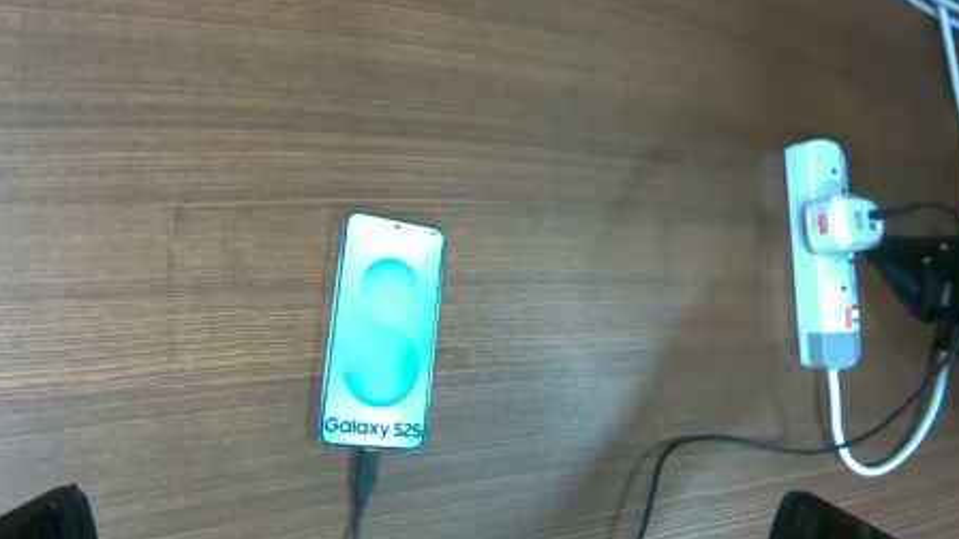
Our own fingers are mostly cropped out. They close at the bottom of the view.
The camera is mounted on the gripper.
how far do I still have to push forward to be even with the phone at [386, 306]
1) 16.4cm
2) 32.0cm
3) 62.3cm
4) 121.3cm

2)

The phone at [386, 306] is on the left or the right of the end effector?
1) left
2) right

1)

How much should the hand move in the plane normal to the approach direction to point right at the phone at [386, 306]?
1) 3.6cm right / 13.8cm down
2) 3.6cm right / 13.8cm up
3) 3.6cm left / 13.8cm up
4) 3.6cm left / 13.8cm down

4)

